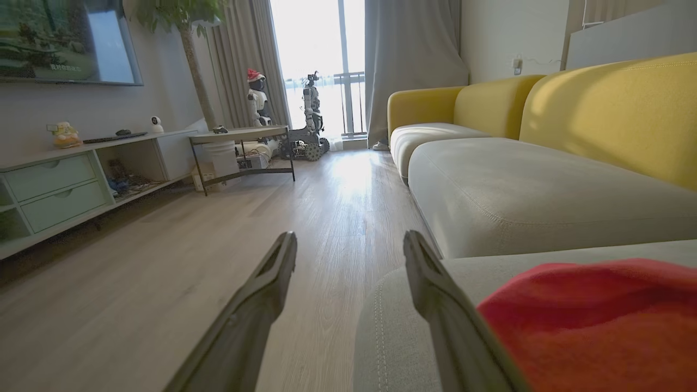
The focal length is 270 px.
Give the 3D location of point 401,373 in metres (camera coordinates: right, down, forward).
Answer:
(0.052, 0.172, 0.257)

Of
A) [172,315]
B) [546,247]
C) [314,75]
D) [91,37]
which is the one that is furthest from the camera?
[314,75]

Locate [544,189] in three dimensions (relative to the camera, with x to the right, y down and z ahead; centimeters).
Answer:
(46.0, -1.2, 62.6)

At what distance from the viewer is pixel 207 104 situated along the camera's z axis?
263.0cm

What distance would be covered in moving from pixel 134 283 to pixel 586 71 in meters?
1.973

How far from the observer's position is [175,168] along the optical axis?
6.598ft

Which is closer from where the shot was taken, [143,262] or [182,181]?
[143,262]

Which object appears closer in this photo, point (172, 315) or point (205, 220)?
point (172, 315)

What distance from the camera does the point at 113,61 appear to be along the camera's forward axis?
186.3cm

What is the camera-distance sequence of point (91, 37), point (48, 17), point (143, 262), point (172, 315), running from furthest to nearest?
point (91, 37) → point (48, 17) → point (143, 262) → point (172, 315)

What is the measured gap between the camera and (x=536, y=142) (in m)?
1.279

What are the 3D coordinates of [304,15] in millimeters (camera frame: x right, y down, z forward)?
(-533, -2247, 3352)

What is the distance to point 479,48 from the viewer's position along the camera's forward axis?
8.758ft

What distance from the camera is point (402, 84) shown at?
10.407ft

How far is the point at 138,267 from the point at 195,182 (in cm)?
111.8

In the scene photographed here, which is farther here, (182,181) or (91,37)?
(182,181)

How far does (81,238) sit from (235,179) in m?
1.145

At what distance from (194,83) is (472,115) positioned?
271.6 cm

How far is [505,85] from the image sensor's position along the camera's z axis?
5.203 ft

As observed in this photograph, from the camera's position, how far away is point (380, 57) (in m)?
3.201

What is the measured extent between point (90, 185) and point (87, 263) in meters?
0.449

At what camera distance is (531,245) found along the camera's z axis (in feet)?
1.714

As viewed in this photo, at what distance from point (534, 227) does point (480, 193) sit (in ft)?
0.587
